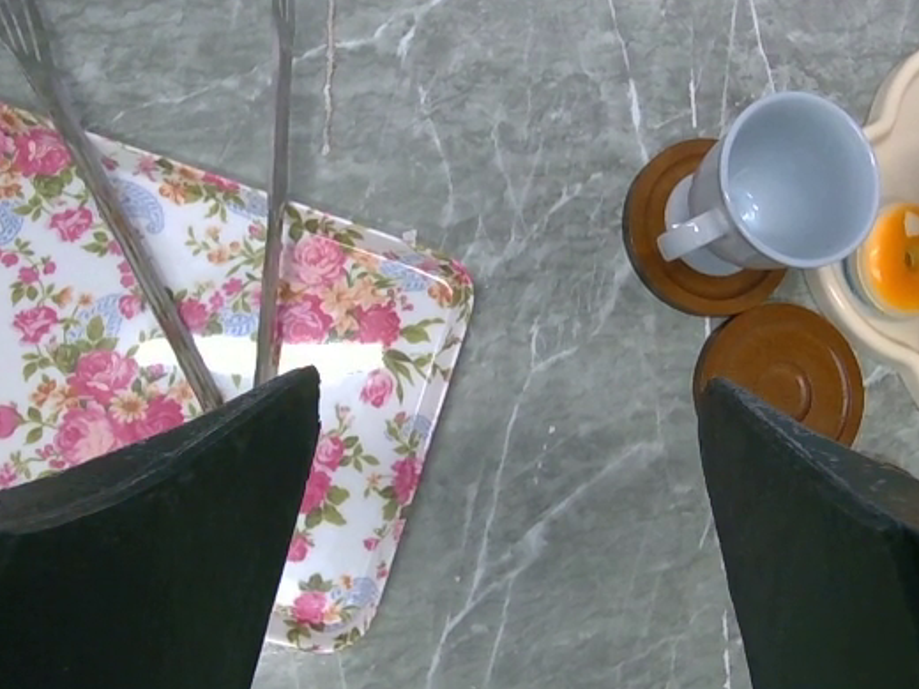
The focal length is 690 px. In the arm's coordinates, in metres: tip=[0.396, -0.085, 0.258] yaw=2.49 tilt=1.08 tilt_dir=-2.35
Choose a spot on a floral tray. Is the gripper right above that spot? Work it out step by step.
Floral tray: pixel (352, 408)
Going straight down, the gripper lands at: (427, 413)
Offset right in the picture ≈ -0.040 m
Offset up in the picture ≈ 0.002 m
Picture right, in the arm's axes = (cos(yaw), sin(yaw)) = (cos(2.49), sin(2.49)) = (-0.795, 0.606)
Picture up, in the arm's axes = (-sin(yaw), cos(yaw)) = (-0.606, -0.795)
Move = offset right × picture right + offset up × picture up = -0.040 × (-0.795, 0.606) + 0.002 × (-0.606, -0.795) = (0.031, -0.026) m
Goal = tip + move = (0.396, -0.085) + (0.031, -0.026) = (0.427, -0.111) m
Distance to move = √(0.031² + (-0.026)²) = 0.040 m
Lined up (within 0.02 m)? 0.040 ≥ 0.02, so no
